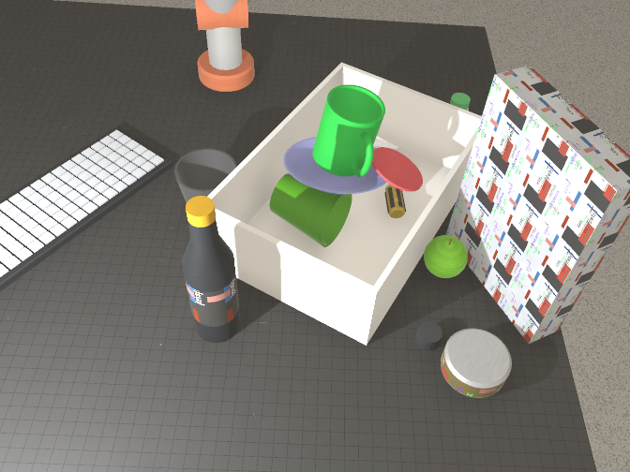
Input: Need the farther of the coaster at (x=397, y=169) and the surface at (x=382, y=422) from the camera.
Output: coaster at (x=397, y=169)
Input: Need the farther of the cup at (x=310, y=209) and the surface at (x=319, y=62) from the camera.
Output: surface at (x=319, y=62)
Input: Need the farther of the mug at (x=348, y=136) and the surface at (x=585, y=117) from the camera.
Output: mug at (x=348, y=136)
